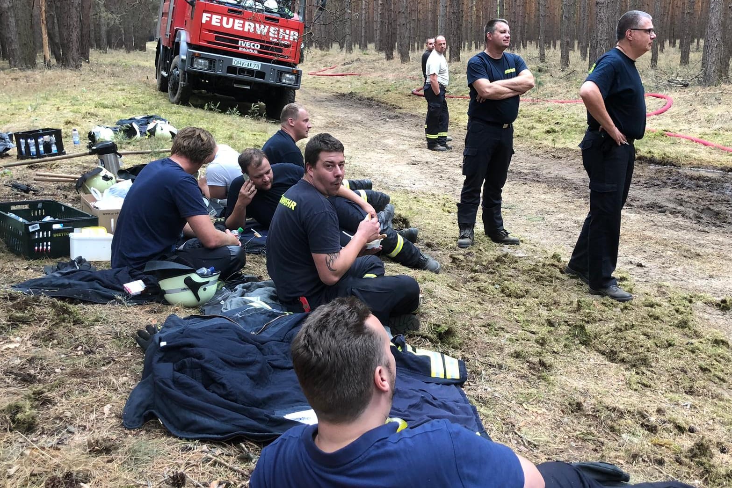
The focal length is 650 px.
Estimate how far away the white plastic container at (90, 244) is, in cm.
527.3
